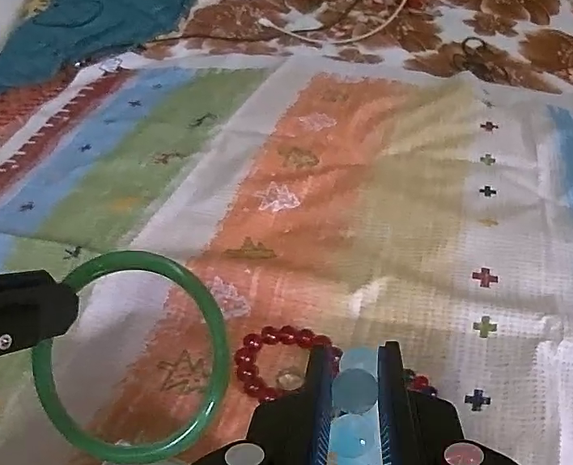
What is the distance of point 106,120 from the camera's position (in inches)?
24.42

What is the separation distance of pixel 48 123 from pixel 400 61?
1.684ft

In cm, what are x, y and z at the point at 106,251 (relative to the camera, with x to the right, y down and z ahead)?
(-15.9, 1.5, 41.9)

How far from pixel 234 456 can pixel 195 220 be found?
1.244 ft

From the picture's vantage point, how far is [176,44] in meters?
0.81

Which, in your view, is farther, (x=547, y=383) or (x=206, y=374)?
(x=206, y=374)

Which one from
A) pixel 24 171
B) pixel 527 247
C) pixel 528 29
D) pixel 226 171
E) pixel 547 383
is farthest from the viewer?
pixel 528 29

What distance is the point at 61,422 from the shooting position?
15.3 centimetres

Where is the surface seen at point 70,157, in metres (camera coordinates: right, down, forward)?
(-0.264, -0.090, 0.560)

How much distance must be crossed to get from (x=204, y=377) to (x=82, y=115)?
0.47 metres

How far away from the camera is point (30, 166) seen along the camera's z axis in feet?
1.85

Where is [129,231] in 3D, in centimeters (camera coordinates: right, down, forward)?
(-14.3, -0.1, 43.7)

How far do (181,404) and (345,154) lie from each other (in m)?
0.30

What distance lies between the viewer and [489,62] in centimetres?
65.8

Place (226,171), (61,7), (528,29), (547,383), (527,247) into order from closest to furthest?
1. (547,383)
2. (527,247)
3. (226,171)
4. (528,29)
5. (61,7)

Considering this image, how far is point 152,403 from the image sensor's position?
30.4 cm

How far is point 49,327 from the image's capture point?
0.502 feet

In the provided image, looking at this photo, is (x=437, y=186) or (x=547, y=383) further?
(x=437, y=186)

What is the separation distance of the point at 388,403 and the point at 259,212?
0.36 metres

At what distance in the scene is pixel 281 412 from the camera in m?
0.09

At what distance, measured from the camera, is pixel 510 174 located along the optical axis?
0.45 metres

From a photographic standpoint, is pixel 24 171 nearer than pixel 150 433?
No

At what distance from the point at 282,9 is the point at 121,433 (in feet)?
2.52
